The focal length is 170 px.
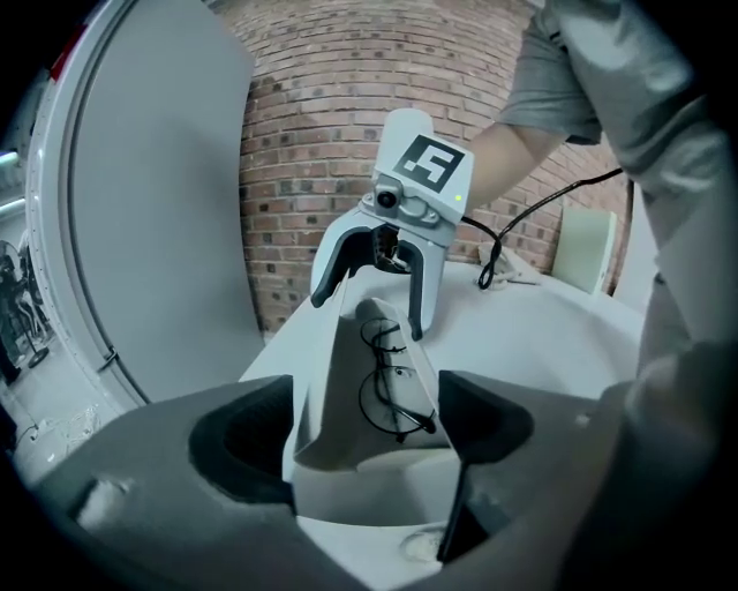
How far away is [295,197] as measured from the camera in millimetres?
536

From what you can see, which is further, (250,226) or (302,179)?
(250,226)

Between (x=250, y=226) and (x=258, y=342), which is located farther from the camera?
(x=258, y=342)

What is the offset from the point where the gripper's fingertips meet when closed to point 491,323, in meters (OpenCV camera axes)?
(0.202, 0.000, 0.147)

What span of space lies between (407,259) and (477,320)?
188mm

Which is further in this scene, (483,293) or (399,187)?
(483,293)

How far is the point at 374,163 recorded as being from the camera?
1.605ft

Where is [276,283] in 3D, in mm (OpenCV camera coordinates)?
(-378, -36, 662)

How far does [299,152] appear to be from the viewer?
0.47 metres

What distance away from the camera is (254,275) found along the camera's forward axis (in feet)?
2.13

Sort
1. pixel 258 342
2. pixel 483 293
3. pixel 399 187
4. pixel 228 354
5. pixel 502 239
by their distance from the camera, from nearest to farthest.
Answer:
1. pixel 399 187
2. pixel 483 293
3. pixel 228 354
4. pixel 502 239
5. pixel 258 342

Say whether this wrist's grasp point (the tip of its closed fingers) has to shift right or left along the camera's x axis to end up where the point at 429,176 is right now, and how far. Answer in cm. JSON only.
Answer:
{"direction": "right", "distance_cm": 4.9}

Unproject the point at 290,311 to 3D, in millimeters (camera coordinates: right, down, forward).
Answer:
(-339, 82, 711)

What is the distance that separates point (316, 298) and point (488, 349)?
9.22 inches

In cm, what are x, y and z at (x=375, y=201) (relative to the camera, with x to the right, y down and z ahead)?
(0.7, -9.0, 16.0)

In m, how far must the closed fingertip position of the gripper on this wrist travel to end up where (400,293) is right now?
0.23

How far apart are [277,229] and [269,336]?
19.38 inches

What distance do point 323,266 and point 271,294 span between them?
2.061 feet

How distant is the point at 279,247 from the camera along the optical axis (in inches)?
23.83

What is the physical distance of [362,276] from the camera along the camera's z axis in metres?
0.39

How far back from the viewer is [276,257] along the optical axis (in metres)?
0.62

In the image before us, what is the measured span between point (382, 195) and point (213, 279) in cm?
52.8

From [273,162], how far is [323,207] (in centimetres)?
25.3

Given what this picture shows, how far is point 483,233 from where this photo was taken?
0.56 m

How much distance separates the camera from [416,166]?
0.465 feet

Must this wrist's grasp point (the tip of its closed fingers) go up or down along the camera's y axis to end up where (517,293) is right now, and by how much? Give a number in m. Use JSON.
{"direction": "up", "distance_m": 0.049}

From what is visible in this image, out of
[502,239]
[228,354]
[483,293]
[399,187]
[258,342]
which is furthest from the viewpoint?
[258,342]
